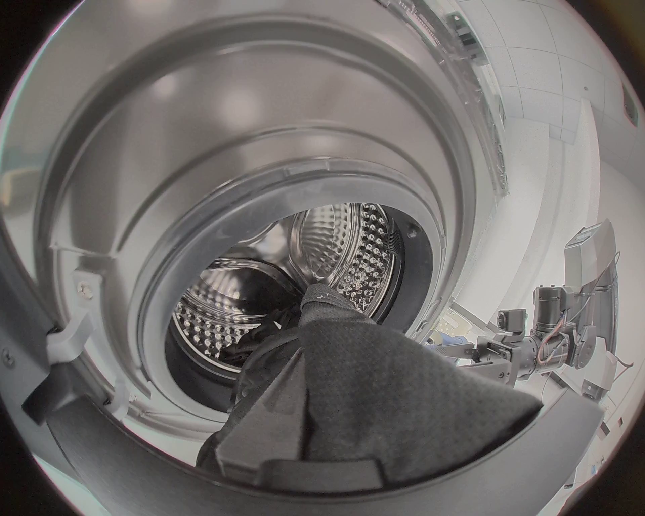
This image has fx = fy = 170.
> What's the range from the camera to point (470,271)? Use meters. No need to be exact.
0.25 m.
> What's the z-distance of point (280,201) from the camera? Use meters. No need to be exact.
0.07 m.
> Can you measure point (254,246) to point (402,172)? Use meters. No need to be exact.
0.33 m.
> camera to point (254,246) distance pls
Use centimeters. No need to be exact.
36 cm.
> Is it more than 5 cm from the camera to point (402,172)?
Yes.
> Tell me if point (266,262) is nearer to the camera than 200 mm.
No.
